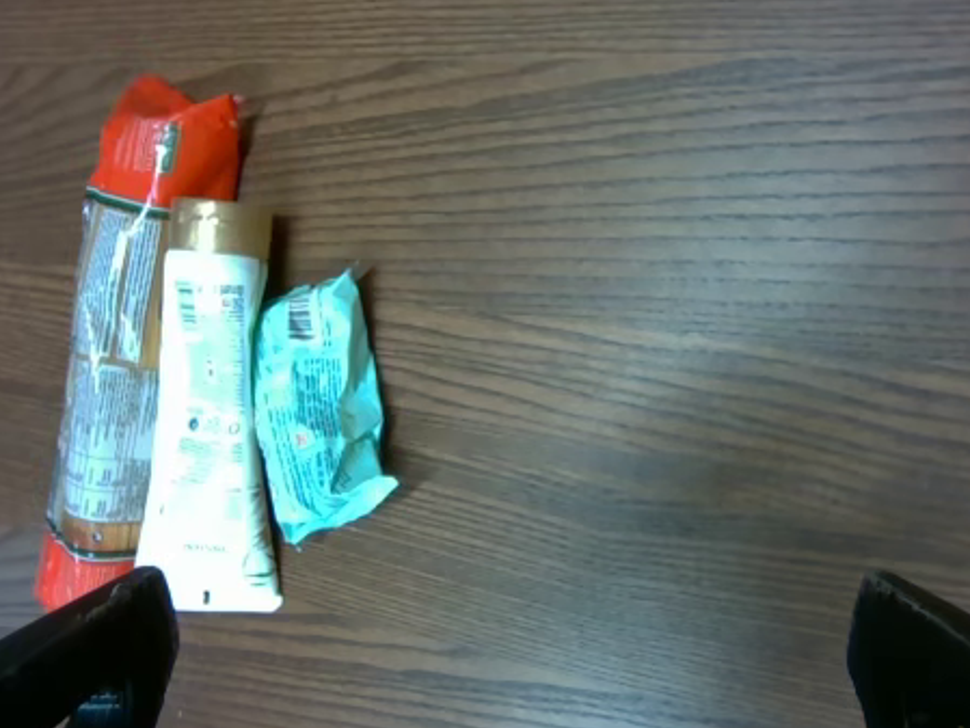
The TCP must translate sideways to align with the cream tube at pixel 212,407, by 14.5 cm left.
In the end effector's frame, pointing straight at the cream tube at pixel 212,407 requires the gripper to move down.
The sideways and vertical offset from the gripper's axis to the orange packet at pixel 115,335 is 20.1 cm left and 6.9 cm down.
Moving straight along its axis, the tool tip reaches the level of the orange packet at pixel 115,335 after 25.3 cm.
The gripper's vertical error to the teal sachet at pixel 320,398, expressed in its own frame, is 8.8 cm down.
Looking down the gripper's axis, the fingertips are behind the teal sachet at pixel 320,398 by 22.2 cm.
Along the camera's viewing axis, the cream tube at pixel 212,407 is 34.0 cm out.
